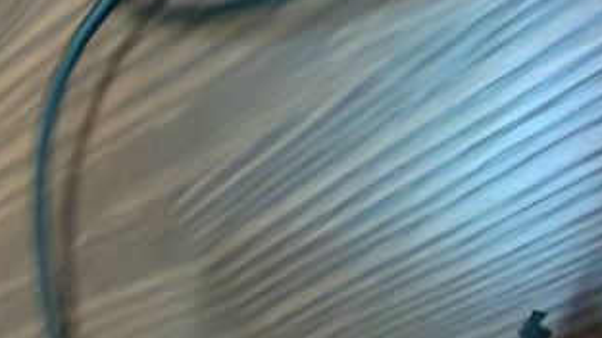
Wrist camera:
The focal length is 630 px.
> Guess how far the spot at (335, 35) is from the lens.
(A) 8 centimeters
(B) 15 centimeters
B
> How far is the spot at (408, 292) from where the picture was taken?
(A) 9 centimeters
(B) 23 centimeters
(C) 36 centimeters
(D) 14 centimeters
D
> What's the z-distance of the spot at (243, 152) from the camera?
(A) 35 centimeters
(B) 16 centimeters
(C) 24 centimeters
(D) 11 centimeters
B
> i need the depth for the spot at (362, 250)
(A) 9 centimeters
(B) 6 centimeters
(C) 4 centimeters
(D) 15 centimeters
D
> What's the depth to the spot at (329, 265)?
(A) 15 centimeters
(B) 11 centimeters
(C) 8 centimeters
A
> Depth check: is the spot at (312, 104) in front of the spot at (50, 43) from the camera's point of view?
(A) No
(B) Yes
B
